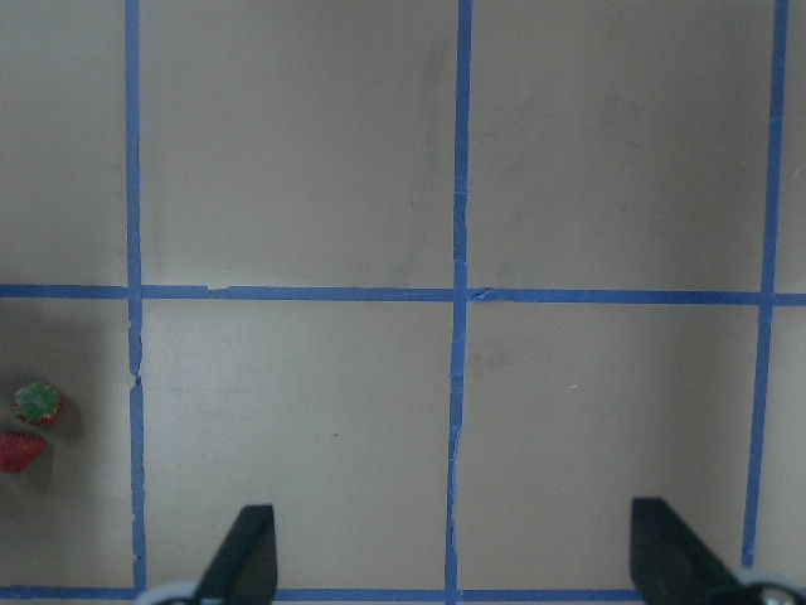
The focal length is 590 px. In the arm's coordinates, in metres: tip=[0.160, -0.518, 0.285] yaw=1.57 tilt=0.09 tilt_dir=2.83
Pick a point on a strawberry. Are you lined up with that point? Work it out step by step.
Strawberry: at (20, 448)
Going straight down, the gripper lands at: (414, 374)
Gap right in the image ≈ -0.289 m
Gap up in the image ≈ -0.045 m
Image right, in the arm's axes = (cos(yaw), sin(yaw)) = (cos(1.57), sin(1.57)) = (0.001, 1.000)
Image up, in the arm's axes = (-sin(yaw), cos(yaw)) = (-1.000, 0.001)
Move = gap right × image right + gap up × image up = -0.289 × (0.001, 1.000) + (-0.045) × (-1.000, 0.001) = (0.045, -0.289) m
Goal = tip + move = (0.160, -0.518) + (0.045, -0.289) = (0.205, -0.807) m
Length of the move = √(0.045² + (-0.289)²) = 0.292 m
Lined up (within 0.02 m)? 0.292 ≥ 0.02, so no
